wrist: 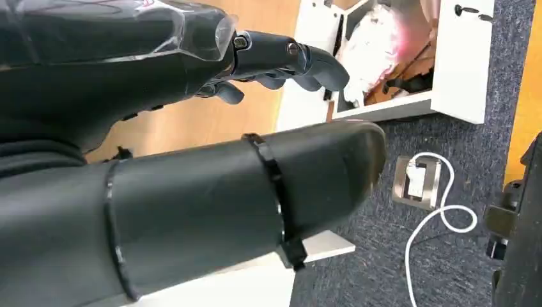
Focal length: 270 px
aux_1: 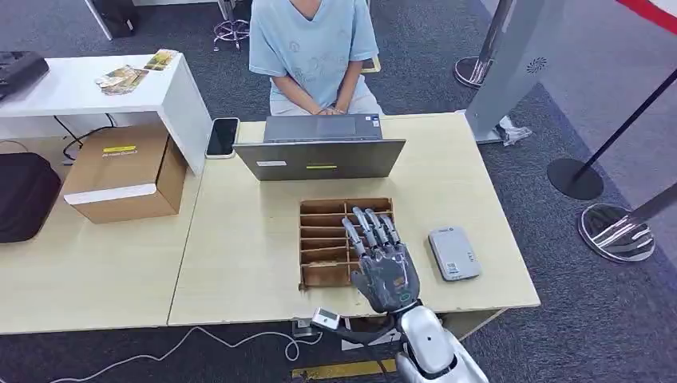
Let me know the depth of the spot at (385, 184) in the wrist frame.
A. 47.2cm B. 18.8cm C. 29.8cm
A.

